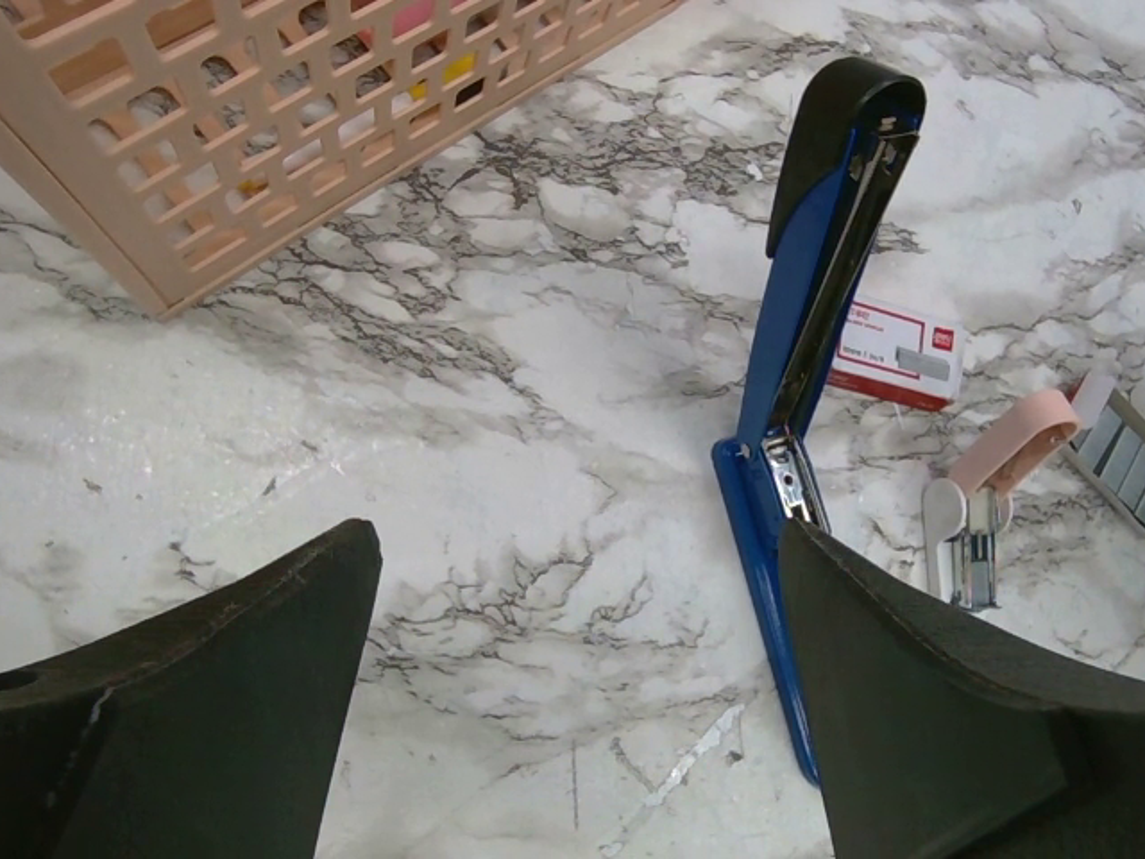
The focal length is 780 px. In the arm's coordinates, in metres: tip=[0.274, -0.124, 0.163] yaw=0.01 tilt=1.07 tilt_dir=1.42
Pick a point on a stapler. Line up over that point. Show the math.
Stapler: pixel (856, 124)
Going straight down, the gripper lands at: (475, 553)
Gap right in the image ≈ 0.077 m
Gap up in the image ≈ 0.107 m
Image right, in the arm's axes = (cos(yaw), sin(yaw)) = (cos(0.01), sin(0.01)) = (1.000, 0.010)
Image up, in the arm's axes = (-sin(yaw), cos(yaw)) = (-0.010, 1.000)
Move = gap right · image right + gap up · image up = 0.077 · (1.000, 0.010) + 0.107 · (-0.010, 1.000) = (0.076, 0.108) m
Goal = tip + move = (0.274, -0.124) + (0.076, 0.108) = (0.350, -0.016) m
Distance to move = √(0.076² + 0.108²) = 0.132 m
Lined up to begin with (within 0.02 m)? 0.132 ≥ 0.02, so no
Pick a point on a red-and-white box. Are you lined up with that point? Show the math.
Red-and-white box: pixel (899, 344)
Going straight down, the gripper lands at: (475, 553)
Gap right in the image ≈ 0.178 m
Gap up in the image ≈ 0.090 m
Image right, in the arm's axes = (cos(yaw), sin(yaw)) = (cos(0.01), sin(0.01)) = (1.000, 0.010)
Image up, in the arm's axes = (-sin(yaw), cos(yaw)) = (-0.010, 1.000)
Move = gap right · image right + gap up · image up = 0.178 · (1.000, 0.010) + 0.090 · (-0.010, 1.000) = (0.177, 0.092) m
Goal = tip + move = (0.274, -0.124) + (0.177, 0.092) = (0.451, -0.032) m
Distance to move = √(0.177² + 0.092²) = 0.199 m
Lined up (within 0.02 m)? 0.199 ≥ 0.02, so no
